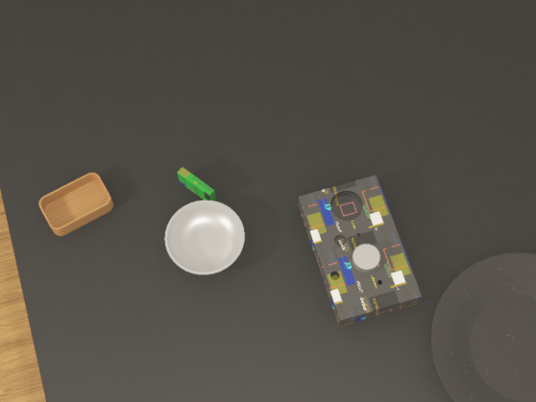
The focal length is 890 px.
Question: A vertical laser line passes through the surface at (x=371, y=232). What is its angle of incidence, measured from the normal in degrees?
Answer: about 0 deg

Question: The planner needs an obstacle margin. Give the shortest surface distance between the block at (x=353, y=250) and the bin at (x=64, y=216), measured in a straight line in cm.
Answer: about 24.4 centimeters

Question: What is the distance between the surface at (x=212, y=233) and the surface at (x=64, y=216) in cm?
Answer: about 19.7 centimeters

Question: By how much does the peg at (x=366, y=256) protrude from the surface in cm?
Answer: about 1.2 centimeters

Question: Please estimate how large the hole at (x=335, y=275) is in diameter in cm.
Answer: about 1.2 centimeters

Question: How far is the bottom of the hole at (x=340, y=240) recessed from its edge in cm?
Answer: about 0.7 centimeters

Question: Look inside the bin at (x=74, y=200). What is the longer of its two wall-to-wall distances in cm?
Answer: about 8.1 centimeters

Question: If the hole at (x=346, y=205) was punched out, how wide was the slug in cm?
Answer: about 4.2 centimeters

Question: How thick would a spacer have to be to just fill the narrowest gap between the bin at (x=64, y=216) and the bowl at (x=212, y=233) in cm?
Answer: about 8.5 centimeters

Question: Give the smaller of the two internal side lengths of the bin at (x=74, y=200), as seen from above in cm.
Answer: about 4.8 centimeters

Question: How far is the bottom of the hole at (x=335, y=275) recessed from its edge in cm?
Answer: about 1.3 centimeters

